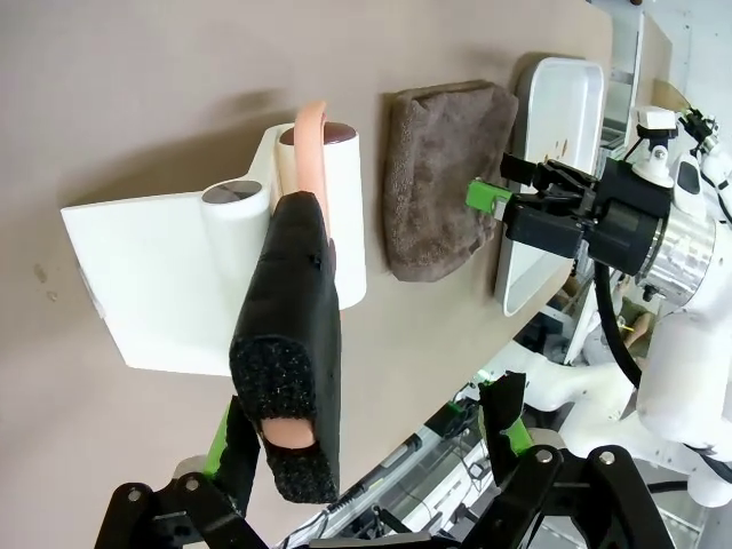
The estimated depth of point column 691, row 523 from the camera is 2254 millimetres.
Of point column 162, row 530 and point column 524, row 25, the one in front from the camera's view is point column 162, row 530.
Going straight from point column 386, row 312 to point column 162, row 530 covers 311 millimetres.
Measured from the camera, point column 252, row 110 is 209 millimetres away.
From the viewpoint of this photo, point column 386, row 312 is 390 millimetres away.
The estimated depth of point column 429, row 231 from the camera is 342 millimetres.
